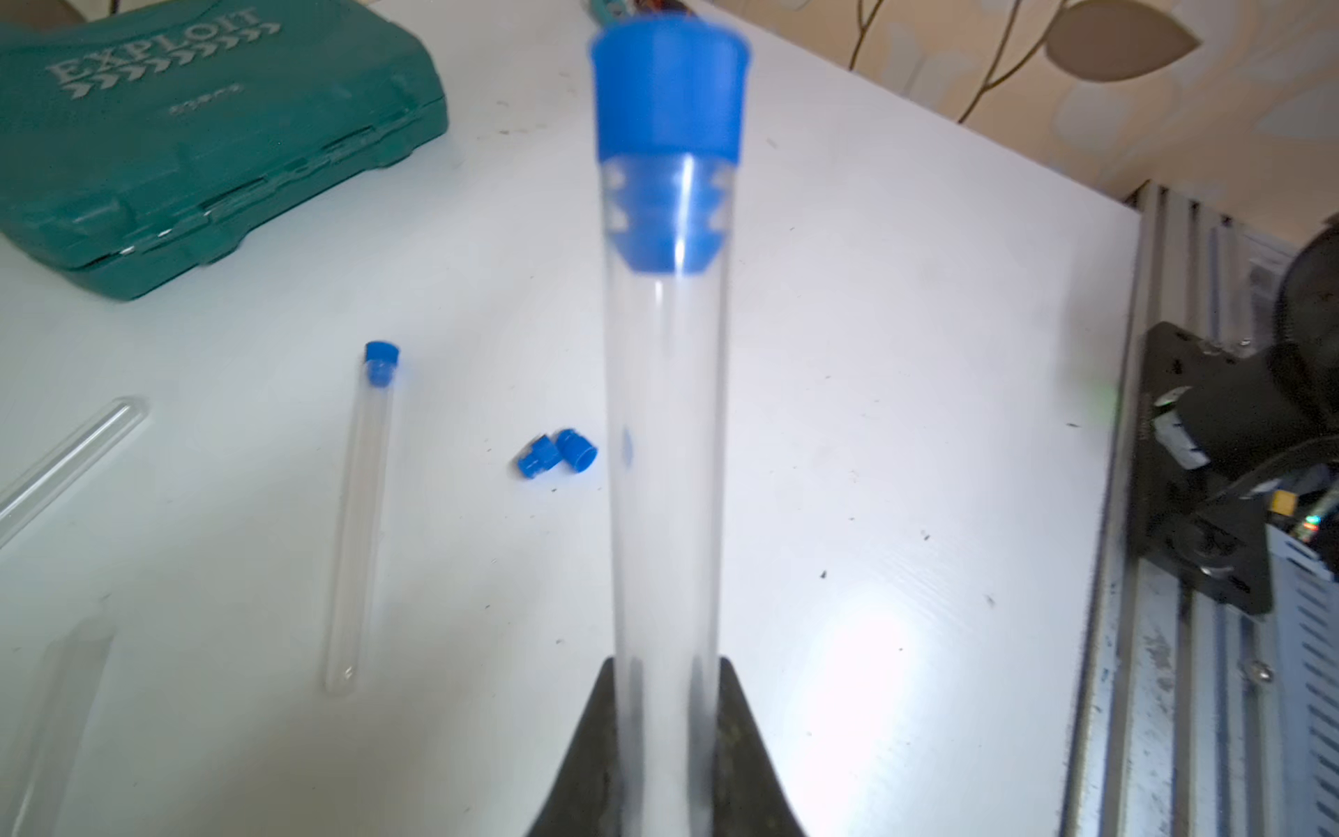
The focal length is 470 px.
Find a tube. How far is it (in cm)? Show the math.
Position in the image: (360, 521)
Endpoints: (341, 694), (379, 342)
Apparent size = √((379 − 341)² + (694 − 342)²) = 354 px
Actual size ≈ 16.1 cm
Depth = focal length × actual size / apparent size = 470 × 16.1 / 354 = 21.4 cm
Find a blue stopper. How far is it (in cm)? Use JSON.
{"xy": [579, 451], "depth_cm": 24.4}
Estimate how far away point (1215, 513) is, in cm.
26.6
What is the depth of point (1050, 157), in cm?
50.0
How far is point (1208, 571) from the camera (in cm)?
25.5
